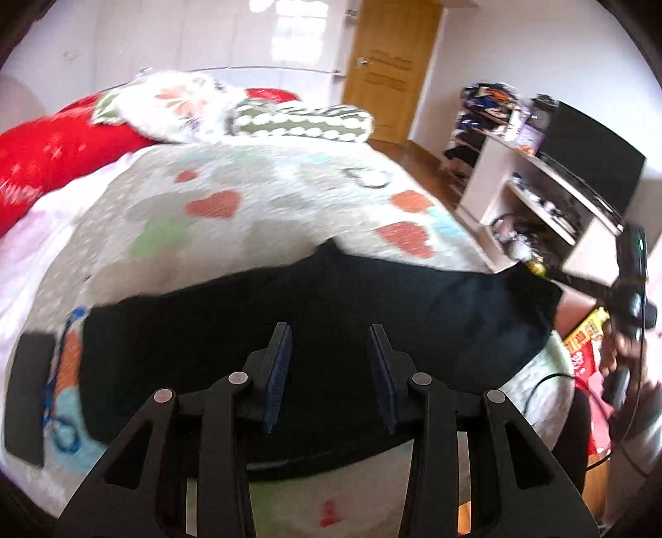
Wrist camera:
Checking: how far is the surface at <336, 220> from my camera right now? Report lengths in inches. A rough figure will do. about 15 inches
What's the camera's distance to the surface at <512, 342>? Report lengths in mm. about 248 millimetres
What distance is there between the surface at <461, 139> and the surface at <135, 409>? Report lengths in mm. about 2546 millimetres
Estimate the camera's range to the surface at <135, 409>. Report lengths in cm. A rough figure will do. about 14 centimetres
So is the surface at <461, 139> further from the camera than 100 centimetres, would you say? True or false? true
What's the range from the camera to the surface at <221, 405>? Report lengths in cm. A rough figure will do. about 6 centimetres
